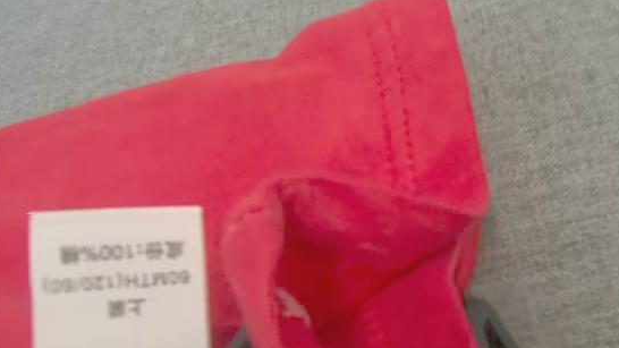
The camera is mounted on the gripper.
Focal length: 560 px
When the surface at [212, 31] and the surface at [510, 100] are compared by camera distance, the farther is the surface at [212, 31].
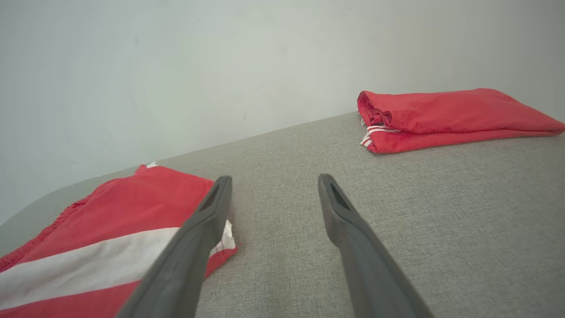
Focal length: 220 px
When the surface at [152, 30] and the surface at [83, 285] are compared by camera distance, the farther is the surface at [152, 30].
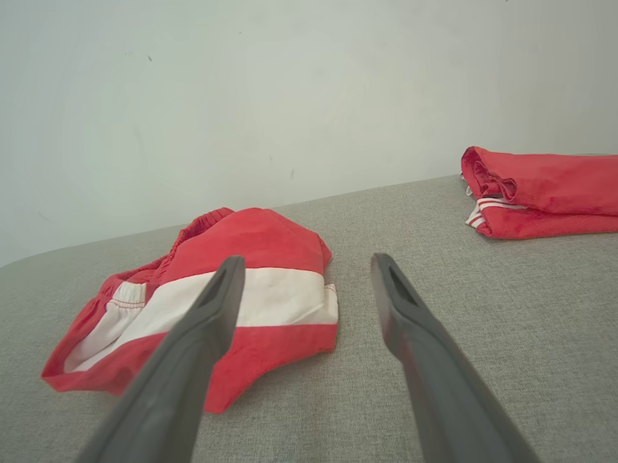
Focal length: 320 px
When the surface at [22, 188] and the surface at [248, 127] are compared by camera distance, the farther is the surface at [22, 188].
